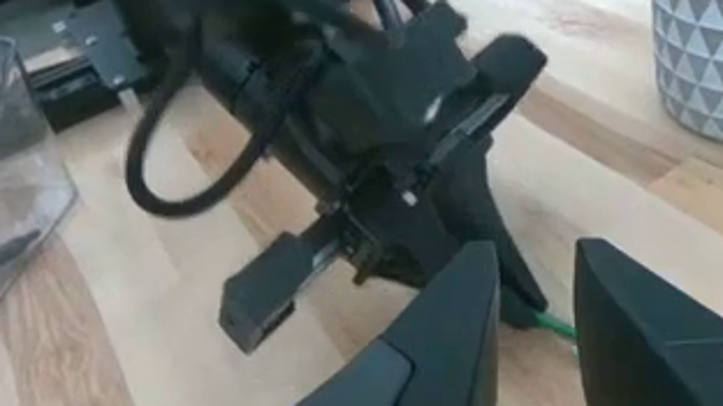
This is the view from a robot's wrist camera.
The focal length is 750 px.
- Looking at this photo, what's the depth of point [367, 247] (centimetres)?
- Approx. 30.9 cm
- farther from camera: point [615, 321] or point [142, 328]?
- Point [142, 328]
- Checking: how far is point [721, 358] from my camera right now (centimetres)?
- Approx. 6.7 cm
